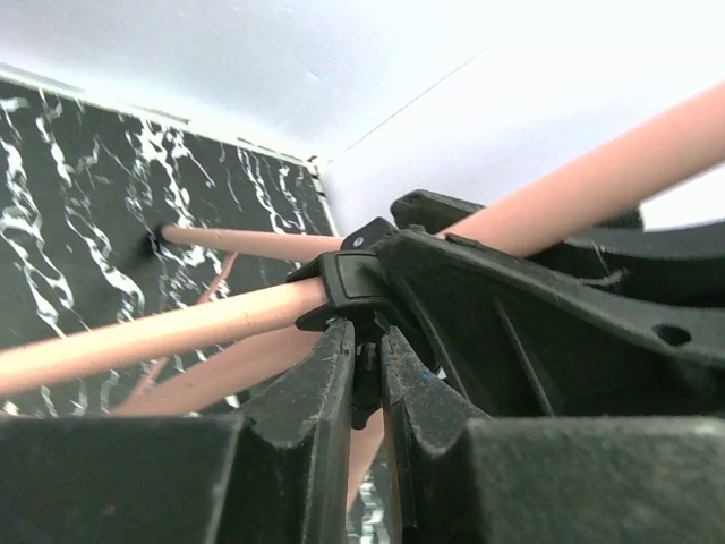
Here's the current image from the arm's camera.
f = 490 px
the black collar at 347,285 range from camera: 0.139 meters
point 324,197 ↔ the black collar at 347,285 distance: 0.597 meters
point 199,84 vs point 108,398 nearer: point 108,398
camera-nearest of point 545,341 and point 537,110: point 545,341
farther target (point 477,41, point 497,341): point 477,41
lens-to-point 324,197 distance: 0.724 meters
